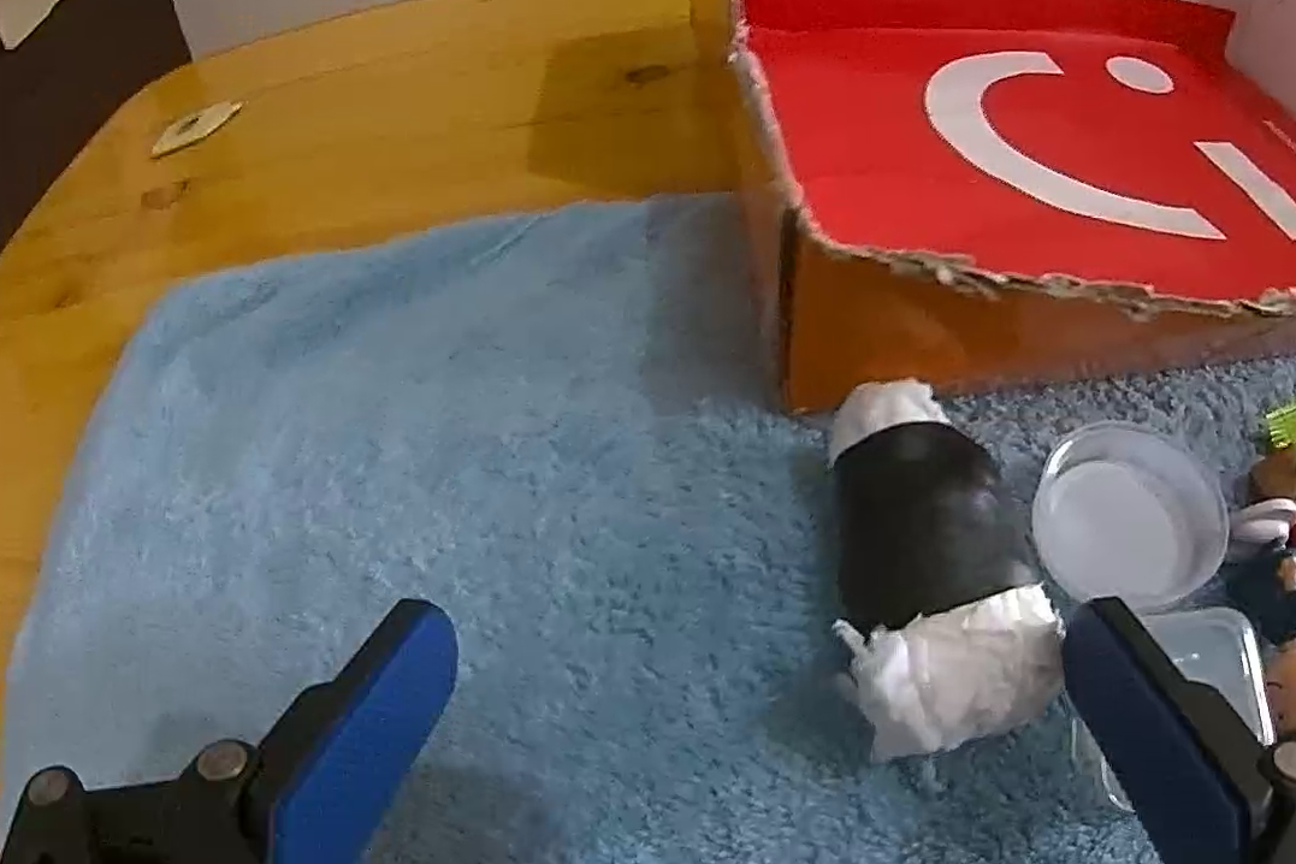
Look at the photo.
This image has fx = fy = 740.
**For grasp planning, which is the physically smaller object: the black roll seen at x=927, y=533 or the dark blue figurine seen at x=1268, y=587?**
the dark blue figurine

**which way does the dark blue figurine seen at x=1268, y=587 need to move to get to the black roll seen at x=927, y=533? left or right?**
left

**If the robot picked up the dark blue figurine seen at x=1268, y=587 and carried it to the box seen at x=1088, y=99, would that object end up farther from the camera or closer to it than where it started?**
farther

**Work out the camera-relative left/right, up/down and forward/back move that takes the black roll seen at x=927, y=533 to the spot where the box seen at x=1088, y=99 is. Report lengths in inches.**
4.0 inches right, then 5.4 inches up, then 5.4 inches forward

